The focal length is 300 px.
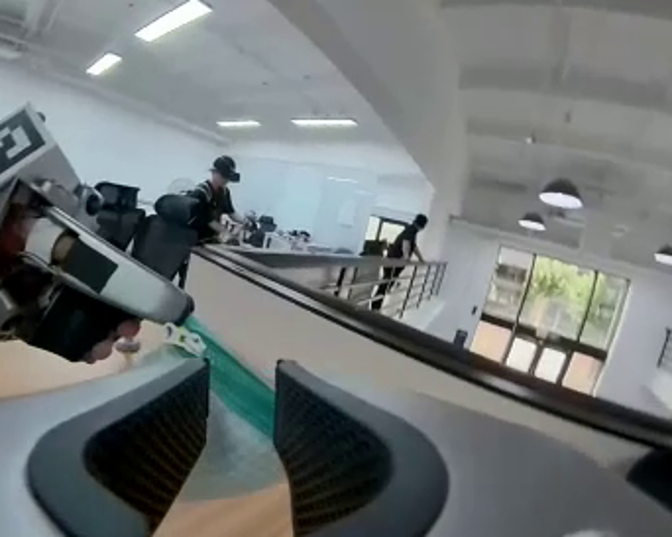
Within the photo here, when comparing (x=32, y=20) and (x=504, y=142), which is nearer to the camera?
(x=32, y=20)

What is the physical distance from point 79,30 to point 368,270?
6012 mm

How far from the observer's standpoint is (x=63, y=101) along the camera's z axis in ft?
11.27

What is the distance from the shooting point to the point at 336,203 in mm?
5762

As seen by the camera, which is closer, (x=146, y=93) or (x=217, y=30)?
(x=217, y=30)

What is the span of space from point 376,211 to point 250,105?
13.213 ft

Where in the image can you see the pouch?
(219, 372)

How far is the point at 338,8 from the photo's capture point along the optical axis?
1165mm

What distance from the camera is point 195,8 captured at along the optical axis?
5.807 feet

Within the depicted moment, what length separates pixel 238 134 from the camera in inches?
252.75

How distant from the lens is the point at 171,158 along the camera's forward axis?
5859 mm

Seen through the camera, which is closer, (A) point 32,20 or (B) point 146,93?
(A) point 32,20

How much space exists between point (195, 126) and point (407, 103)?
5.64 m

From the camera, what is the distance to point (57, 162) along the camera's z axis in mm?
123

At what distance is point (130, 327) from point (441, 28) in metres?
4.03

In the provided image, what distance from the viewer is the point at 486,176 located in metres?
6.57

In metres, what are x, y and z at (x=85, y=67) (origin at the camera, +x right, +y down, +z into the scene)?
(-4.604, -3.813, 3.481)

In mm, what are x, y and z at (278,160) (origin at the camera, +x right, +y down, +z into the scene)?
(-1221, -2405, 6237)
